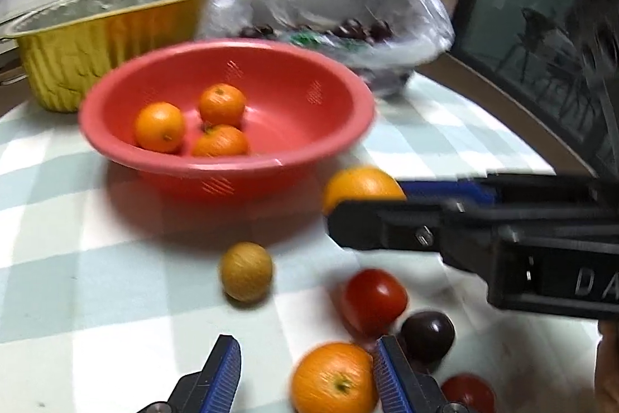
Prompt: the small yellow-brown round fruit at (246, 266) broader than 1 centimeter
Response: yes

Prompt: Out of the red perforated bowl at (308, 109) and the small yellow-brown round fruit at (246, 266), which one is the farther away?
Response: the red perforated bowl

